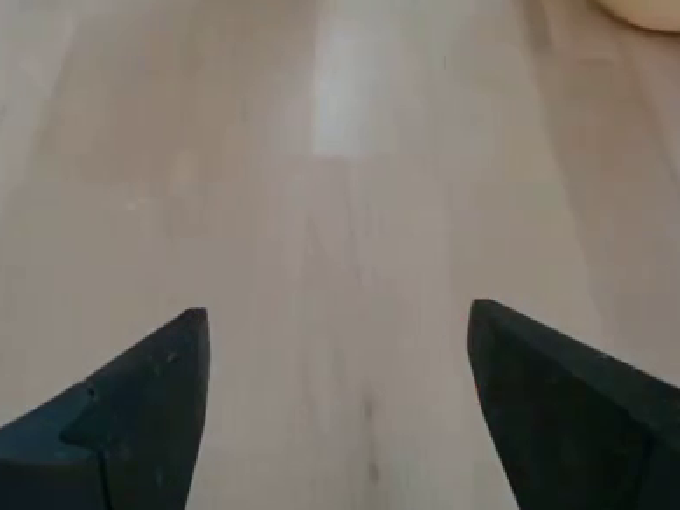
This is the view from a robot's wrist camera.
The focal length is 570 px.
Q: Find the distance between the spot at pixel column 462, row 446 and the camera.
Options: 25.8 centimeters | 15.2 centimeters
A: 15.2 centimeters
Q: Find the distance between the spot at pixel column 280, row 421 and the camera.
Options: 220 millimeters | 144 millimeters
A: 144 millimeters
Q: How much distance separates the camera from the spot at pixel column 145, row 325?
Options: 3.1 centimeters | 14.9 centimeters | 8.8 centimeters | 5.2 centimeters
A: 14.9 centimeters
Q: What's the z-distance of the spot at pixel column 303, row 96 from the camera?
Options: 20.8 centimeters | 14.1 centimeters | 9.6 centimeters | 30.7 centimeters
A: 20.8 centimeters
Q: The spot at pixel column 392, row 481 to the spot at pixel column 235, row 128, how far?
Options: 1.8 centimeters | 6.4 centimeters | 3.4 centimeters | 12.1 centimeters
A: 12.1 centimeters
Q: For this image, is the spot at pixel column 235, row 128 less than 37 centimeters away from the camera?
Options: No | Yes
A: Yes
